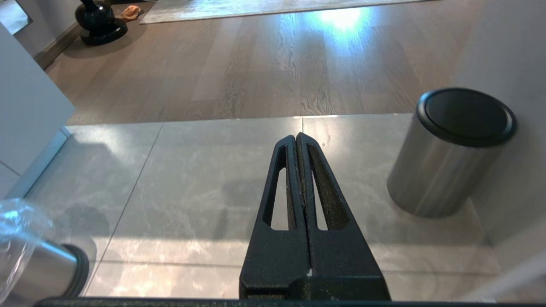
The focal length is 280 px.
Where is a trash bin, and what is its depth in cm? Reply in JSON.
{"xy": [463, 122], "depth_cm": 57.8}
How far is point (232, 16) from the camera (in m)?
1.64
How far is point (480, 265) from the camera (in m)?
0.65
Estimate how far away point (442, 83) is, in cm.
107.2
